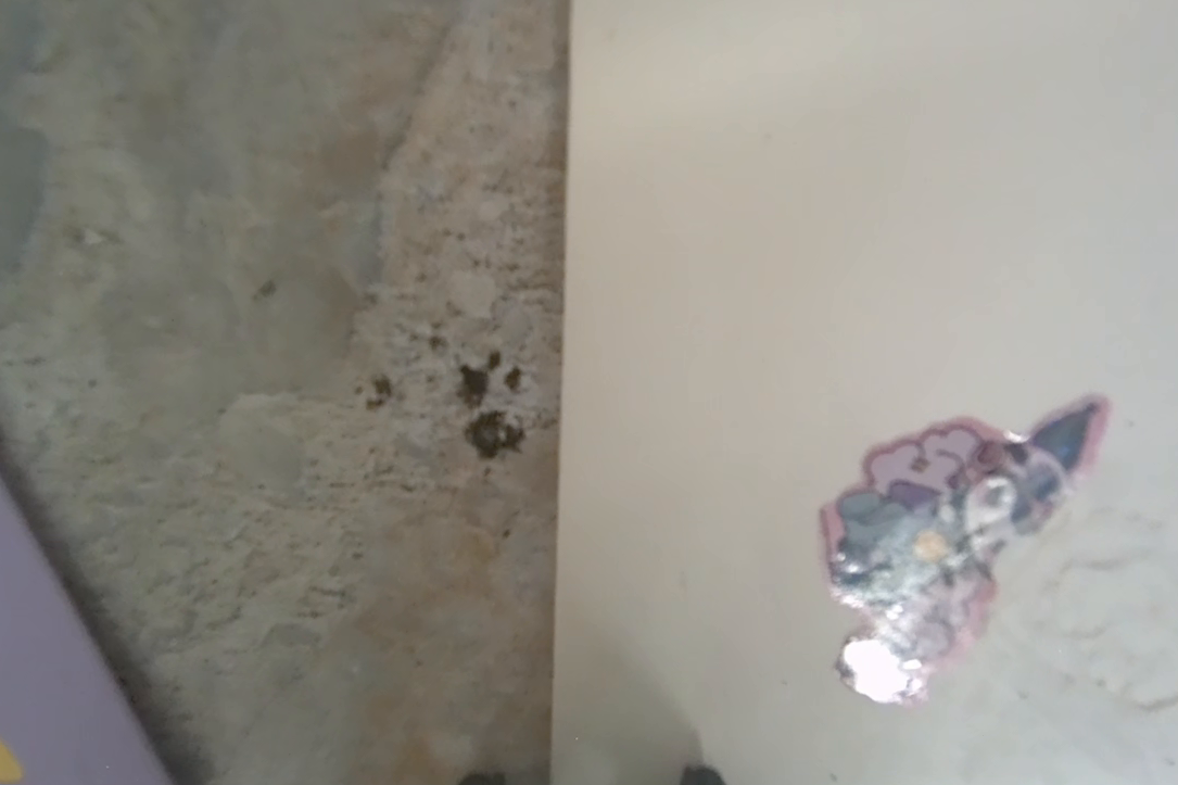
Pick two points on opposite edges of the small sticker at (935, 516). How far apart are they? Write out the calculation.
Real size: about 1.9 cm
Edges: (865, 472), (999, 557)
Size in the image = sqrt((999 - 865)^2 + (557 - 472)^2) = 159 px
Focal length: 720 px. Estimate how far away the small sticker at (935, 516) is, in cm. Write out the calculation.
Depth = focal length * real size / size in the image = 720 * 1.9 / 159 = 8.6 cm
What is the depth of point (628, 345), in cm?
8.1
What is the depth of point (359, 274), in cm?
8.0
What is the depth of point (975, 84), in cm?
7.3
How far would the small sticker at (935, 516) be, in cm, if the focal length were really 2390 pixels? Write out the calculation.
Depth = focal length * real size / size in the image = 2390 * 1.9 / 159 = 28.6 cm
